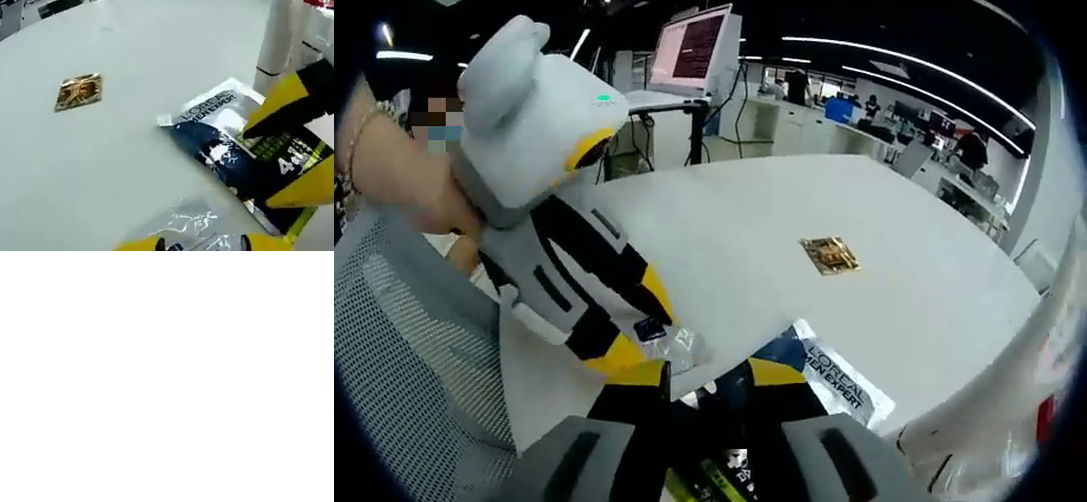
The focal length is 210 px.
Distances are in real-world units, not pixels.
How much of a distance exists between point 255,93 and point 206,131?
88mm

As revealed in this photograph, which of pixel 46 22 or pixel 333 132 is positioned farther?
pixel 46 22

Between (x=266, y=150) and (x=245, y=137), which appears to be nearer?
(x=245, y=137)

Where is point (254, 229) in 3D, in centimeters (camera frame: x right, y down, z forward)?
(6.0, 7.2, 12.0)

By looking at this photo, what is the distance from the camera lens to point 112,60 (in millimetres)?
303

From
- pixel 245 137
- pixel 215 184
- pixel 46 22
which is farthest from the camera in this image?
pixel 46 22

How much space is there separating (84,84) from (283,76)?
250mm

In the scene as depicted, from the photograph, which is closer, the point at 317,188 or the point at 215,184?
the point at 317,188

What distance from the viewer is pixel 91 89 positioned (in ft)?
0.818

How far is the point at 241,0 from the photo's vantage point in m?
0.709

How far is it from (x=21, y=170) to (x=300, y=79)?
0.812 ft

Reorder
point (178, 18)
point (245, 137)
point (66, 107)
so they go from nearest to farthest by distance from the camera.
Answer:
point (245, 137), point (66, 107), point (178, 18)

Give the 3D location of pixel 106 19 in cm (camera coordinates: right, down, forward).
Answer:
(-17.4, -29.3, 49.9)

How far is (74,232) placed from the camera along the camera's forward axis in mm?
127

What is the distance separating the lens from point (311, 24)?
141 millimetres

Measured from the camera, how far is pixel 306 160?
152 millimetres

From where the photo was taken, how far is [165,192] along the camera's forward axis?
14.8 centimetres

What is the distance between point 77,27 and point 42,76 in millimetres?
261

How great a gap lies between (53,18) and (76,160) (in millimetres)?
794

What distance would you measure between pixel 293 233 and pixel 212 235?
2.43 inches

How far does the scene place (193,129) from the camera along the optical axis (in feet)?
0.607

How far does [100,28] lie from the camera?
43.9cm

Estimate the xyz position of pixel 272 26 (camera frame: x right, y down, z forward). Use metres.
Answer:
(0.100, -0.101, 0.167)
